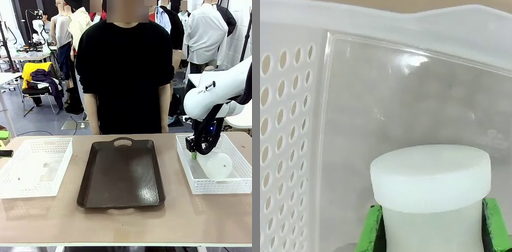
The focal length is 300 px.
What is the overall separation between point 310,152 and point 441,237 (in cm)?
8.6

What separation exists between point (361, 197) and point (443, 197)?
70 mm

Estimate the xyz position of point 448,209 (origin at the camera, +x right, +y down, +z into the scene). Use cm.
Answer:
(2.5, 3.3, 11.5)

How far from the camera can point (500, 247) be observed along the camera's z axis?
100 mm

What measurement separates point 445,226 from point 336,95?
0.084 m

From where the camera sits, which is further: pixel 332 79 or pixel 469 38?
pixel 332 79

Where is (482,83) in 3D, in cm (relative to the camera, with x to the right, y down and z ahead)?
(4.6, -2.1, 13.9)

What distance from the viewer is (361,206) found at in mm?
174

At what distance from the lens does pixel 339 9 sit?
2.63 inches

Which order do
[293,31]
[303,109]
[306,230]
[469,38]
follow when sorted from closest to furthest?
[469,38]
[293,31]
[303,109]
[306,230]

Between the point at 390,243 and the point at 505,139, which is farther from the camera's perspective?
the point at 505,139

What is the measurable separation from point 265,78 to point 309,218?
0.107m

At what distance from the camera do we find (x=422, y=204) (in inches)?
4.56

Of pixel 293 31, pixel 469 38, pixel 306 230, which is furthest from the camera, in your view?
pixel 306 230

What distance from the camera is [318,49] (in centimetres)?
13.9

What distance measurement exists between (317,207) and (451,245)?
0.094 m

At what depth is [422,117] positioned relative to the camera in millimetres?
150

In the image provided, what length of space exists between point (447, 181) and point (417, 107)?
0.154 ft

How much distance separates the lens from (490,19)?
61 mm

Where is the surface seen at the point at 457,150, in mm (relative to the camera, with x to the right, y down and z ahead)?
(33, 11, 134)

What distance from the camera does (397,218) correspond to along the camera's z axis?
123 mm

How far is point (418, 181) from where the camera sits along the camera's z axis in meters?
0.115

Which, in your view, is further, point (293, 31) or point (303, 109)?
point (303, 109)
